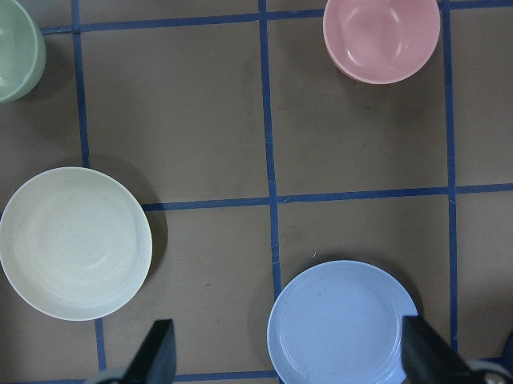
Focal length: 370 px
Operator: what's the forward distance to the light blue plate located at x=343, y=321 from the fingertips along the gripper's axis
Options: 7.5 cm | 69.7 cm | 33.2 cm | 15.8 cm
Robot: 33.2 cm
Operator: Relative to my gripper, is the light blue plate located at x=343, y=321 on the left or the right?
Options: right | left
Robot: right
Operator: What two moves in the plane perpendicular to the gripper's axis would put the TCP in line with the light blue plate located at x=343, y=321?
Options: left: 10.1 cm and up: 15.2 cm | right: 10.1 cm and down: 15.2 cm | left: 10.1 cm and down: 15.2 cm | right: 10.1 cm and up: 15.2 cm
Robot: right: 10.1 cm and down: 15.2 cm
